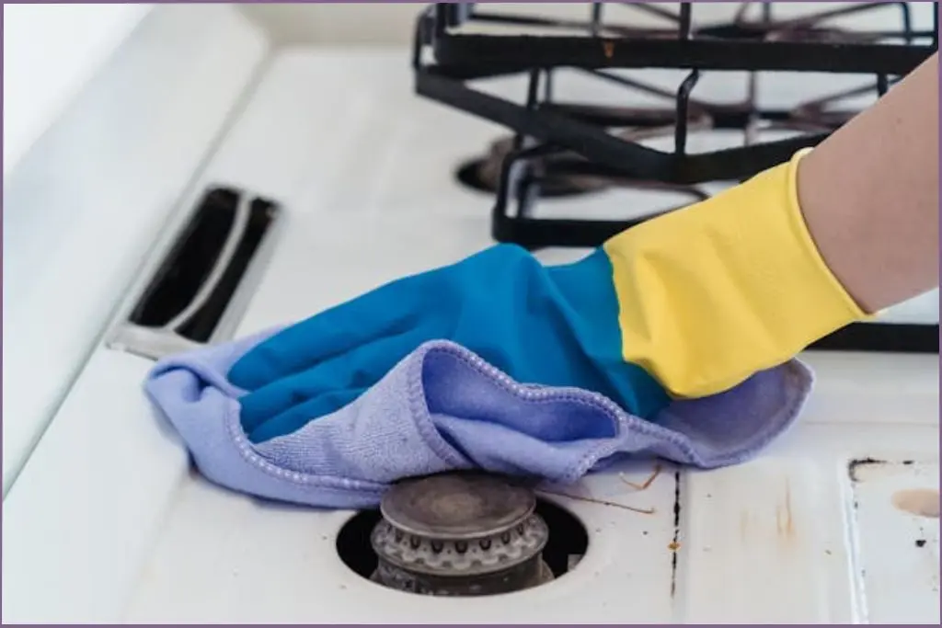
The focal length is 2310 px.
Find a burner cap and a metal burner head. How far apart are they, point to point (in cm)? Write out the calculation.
Burner cap: pixel (457, 507), depth ≈ 95.9 cm
Metal burner head: pixel (459, 537), depth ≈ 93.7 cm
Difference across the image ≈ 1.0 cm
Depth difference = 95.9 − 93.7 = 2.2 cm
Distance = √(difference across the image² + depth difference²) = √(1.0² + 2.2²) = 2.4 cm
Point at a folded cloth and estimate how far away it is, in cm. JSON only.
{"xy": [456, 426], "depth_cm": 97.1}
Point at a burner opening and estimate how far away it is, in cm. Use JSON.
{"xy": [553, 551], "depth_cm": 96.9}
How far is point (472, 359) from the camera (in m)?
0.977
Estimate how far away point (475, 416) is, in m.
0.981
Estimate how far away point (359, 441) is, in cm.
97.3
